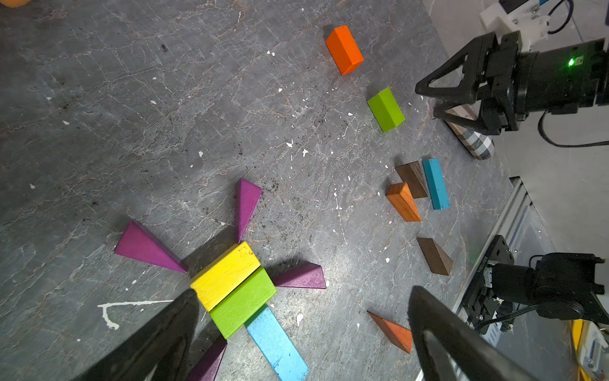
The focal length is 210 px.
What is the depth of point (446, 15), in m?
0.527
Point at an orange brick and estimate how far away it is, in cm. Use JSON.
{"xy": [341, 44], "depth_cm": 32.9}
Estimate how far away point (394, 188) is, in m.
0.346
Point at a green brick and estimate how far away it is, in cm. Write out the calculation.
Pixel: (383, 105)
Opposite edges: (377, 94), (395, 127)
Size in the image = sqrt((395 - 377)^2 + (127 - 94)^2) = 38 px
Real size ≈ 5.8 cm
Depth = focal length * real size / size in the image = 210 * 5.8 / 38 = 32.1 cm
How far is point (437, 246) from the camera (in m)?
0.341
